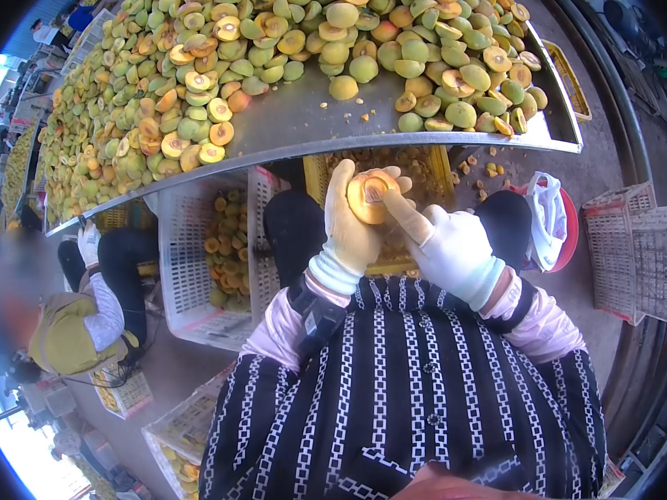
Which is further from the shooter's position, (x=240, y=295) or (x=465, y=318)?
(x=240, y=295)

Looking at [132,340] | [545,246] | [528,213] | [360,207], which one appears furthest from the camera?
[132,340]

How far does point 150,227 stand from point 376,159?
0.98 metres

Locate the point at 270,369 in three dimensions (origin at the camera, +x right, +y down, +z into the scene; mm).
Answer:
(-72, 135, 261)

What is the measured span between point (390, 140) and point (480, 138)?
0.17 metres

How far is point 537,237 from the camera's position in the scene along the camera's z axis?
47.0 cm

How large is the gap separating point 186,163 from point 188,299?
1.774 ft

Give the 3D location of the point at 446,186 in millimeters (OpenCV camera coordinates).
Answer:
(276, -157, 570)

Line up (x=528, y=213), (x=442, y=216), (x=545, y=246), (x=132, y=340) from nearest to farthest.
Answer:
1. (x=442, y=216)
2. (x=528, y=213)
3. (x=545, y=246)
4. (x=132, y=340)

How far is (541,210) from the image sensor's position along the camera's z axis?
46.9 centimetres

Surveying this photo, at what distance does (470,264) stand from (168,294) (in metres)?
0.84

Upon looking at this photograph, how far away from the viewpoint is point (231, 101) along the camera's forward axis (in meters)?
0.49

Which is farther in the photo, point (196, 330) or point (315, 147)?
point (196, 330)

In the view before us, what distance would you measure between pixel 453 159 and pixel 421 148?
0.13m

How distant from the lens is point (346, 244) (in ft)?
0.91

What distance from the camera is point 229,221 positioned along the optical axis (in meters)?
0.90

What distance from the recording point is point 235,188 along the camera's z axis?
91.7 cm

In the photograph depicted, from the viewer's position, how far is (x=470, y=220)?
0.25 m

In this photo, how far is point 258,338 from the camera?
0.30 m

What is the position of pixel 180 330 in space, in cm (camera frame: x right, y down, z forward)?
(-50.8, 26.5, 70.9)

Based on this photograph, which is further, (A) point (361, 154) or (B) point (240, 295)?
(B) point (240, 295)

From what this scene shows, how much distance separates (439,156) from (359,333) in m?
0.51

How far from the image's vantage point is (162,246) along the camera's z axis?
694 millimetres
